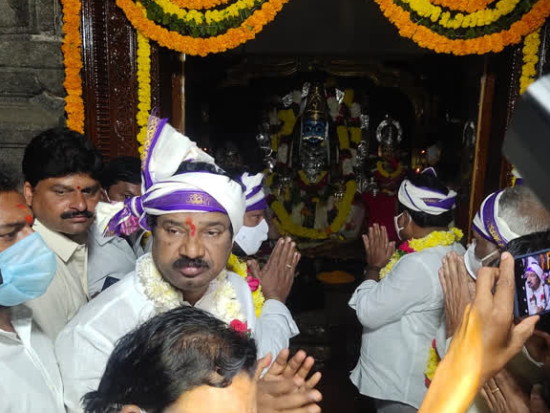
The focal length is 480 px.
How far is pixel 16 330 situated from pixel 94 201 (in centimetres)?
117

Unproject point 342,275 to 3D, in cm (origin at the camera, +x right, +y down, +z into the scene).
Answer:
(97, 99, 680)

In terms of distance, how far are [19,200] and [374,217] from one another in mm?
6197

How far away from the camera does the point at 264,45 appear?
716 cm

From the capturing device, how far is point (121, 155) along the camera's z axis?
164 inches

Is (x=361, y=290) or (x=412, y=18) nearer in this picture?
(x=361, y=290)

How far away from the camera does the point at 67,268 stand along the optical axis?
8.75 feet

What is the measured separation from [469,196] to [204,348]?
13.2ft

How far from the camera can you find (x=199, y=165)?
2.17 meters

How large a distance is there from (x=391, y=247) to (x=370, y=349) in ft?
2.46

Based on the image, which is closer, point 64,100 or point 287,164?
point 64,100

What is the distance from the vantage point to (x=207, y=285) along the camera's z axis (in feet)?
7.29

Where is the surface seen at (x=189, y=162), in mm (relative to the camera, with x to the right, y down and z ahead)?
(-386, -200, 2182)

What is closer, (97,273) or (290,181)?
(97,273)

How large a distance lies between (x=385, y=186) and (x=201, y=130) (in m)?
2.97

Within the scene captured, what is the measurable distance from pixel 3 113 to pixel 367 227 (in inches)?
210

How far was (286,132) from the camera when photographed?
25.6ft

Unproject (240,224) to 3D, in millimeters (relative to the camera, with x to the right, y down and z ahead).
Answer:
(-162, 83, 2243)

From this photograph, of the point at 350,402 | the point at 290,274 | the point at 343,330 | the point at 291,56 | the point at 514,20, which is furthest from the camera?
the point at 291,56

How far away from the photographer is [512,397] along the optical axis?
5.58ft

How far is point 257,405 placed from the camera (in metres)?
1.44

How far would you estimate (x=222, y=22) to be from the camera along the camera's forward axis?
3779mm

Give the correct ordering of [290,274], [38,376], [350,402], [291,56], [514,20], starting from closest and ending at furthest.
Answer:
[38,376], [290,274], [514,20], [350,402], [291,56]
